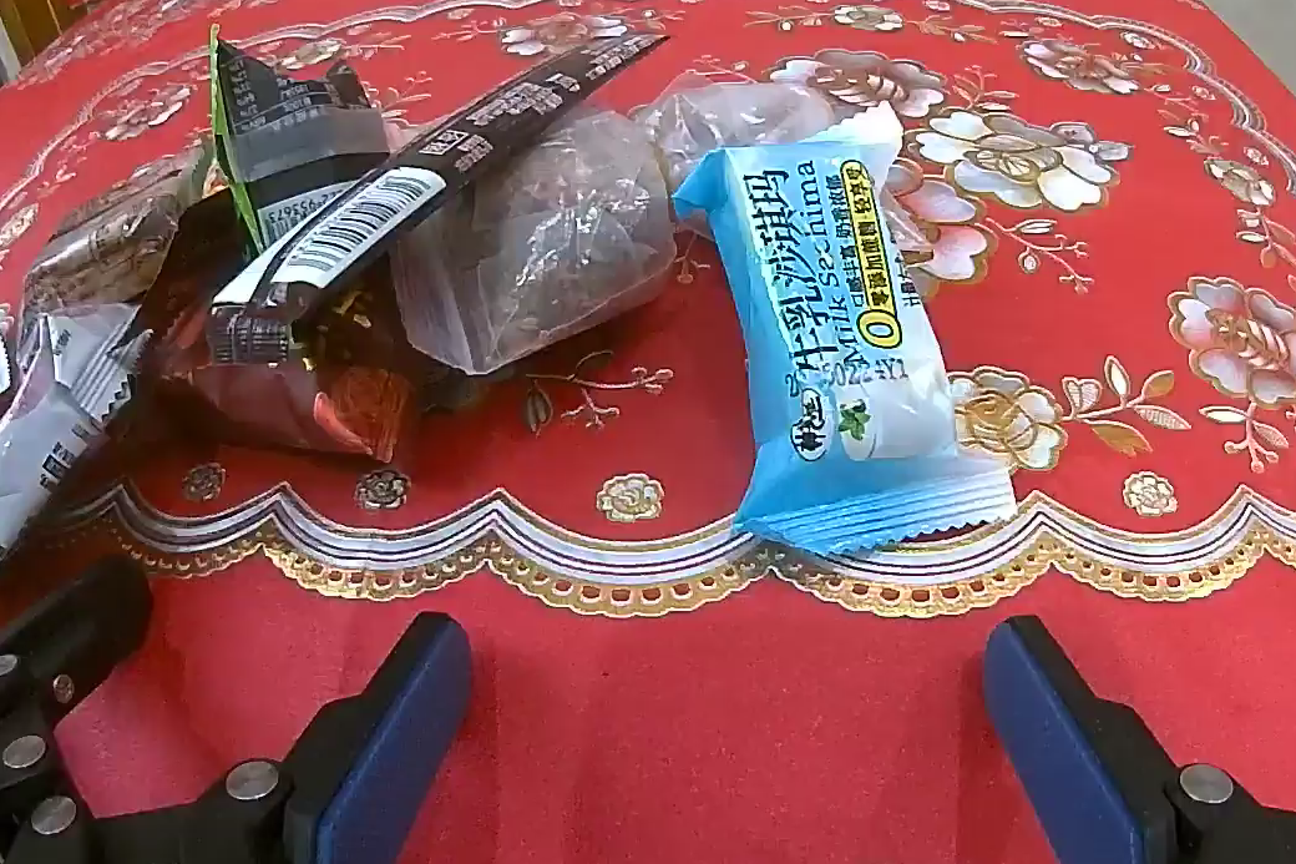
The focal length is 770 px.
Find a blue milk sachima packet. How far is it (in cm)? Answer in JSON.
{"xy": [862, 461], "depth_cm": 12.3}
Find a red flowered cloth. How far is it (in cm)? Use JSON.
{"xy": [724, 862], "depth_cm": 10.2}
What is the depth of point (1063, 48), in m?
0.261
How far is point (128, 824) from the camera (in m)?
0.060
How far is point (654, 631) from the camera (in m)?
0.125
